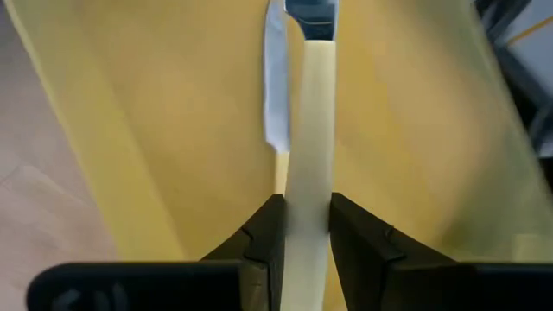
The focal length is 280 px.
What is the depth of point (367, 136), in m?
0.19
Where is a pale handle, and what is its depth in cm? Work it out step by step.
Location: (312, 151)
Edge pixels: (288, 174), (332, 177)
Span in the image = sqrt((332 - 288)**2 + (177 - 174)**2) = 44 px
Physical span ~ 1.6 cm
Distance = focal length * physical span / span in the image = 280 * 1.6 / 44 = 10.2 cm
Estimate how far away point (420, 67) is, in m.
0.21
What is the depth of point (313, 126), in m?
0.10
